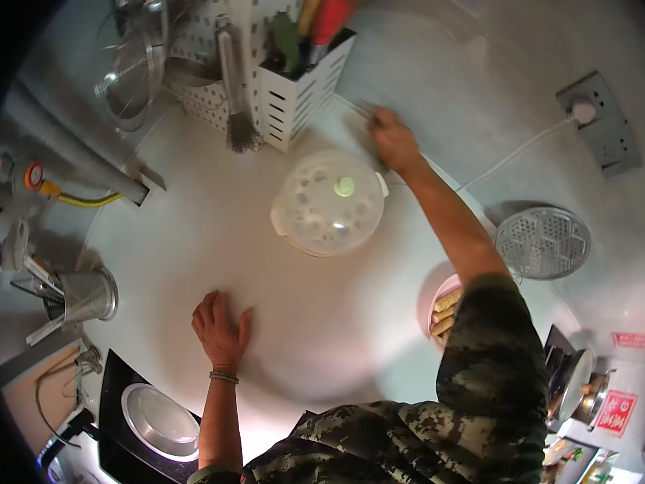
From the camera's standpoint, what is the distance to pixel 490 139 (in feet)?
1.058

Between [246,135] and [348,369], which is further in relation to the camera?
[348,369]

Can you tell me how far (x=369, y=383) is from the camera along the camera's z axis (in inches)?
17.72

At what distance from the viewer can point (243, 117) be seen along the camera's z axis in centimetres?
32.8

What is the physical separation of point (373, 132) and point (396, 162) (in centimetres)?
7.1

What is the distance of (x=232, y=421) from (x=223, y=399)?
0.040 meters

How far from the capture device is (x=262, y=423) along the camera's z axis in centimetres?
41.1

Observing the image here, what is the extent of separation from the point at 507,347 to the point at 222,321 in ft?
1.356

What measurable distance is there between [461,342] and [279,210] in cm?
27.9

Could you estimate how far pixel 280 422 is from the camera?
0.414m

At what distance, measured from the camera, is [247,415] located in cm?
41.6

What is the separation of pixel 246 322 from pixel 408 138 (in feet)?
1.404

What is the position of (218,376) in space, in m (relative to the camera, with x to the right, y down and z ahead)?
(-0.185, 0.227, 0.353)

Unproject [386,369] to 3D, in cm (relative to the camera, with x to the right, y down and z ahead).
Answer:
(13.3, 27.6, 46.8)

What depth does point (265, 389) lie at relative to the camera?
426 millimetres

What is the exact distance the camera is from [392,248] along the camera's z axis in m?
0.496

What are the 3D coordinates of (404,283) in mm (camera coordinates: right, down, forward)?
(172, 88, 494)

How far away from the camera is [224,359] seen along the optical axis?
14.72 inches

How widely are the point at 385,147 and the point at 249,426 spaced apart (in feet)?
2.005

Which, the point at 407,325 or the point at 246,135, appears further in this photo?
the point at 407,325
